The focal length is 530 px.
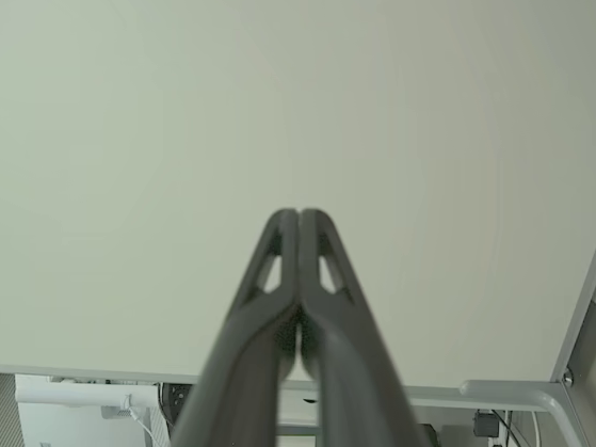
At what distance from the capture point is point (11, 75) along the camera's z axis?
69.6cm

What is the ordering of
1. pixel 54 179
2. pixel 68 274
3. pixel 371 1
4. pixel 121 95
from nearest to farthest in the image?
pixel 371 1
pixel 121 95
pixel 54 179
pixel 68 274

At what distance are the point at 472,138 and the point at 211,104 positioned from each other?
0.37m

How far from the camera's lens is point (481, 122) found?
705 millimetres

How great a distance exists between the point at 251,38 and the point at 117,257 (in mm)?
425

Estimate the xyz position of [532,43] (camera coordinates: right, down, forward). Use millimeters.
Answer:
(299, -230, 644)

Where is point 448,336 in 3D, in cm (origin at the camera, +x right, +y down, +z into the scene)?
(26.5, 19.9, 92.5)

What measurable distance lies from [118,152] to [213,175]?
14.0 centimetres

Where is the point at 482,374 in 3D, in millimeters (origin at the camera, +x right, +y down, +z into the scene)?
(343, 281, 975)

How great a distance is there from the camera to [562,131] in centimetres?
70.6

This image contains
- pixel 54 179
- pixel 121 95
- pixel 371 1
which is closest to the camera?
pixel 371 1

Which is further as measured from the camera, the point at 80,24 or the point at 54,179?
the point at 54,179

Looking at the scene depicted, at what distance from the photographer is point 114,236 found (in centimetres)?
83.6

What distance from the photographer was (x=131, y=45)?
670mm

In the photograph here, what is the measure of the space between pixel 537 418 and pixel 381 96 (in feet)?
3.07

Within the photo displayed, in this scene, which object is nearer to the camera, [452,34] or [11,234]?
[452,34]

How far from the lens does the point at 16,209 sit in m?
0.81

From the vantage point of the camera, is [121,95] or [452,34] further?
[121,95]

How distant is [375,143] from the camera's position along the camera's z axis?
28.79 inches

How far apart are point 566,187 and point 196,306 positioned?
0.62m

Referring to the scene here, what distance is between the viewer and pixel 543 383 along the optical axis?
3.203 feet

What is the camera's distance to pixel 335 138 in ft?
2.39

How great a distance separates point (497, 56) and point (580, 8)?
0.11 metres
